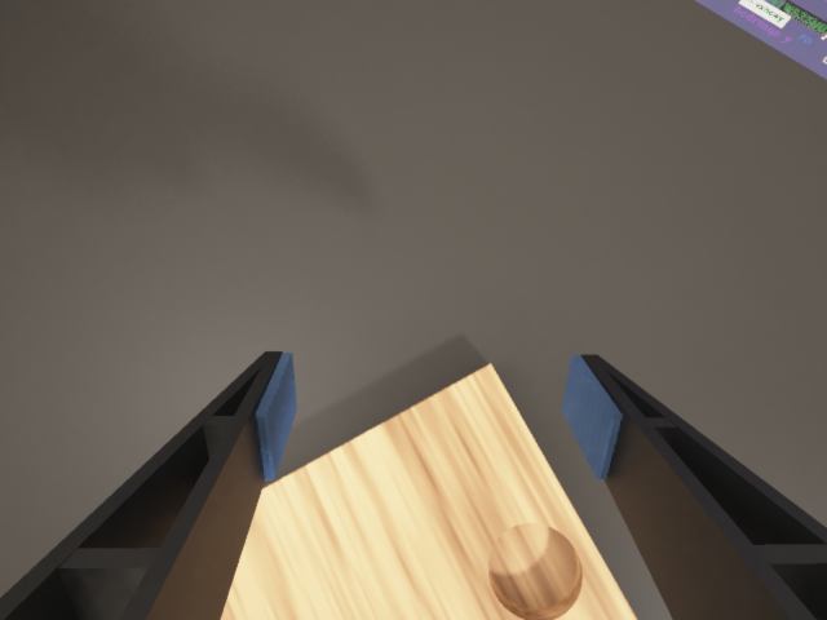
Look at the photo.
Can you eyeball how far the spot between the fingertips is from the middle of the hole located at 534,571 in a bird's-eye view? 7 centimetres
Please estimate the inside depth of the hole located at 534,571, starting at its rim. 1 centimetre
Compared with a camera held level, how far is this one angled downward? 78°
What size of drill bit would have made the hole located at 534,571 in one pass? 3 centimetres
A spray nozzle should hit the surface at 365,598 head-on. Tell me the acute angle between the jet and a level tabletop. 90°
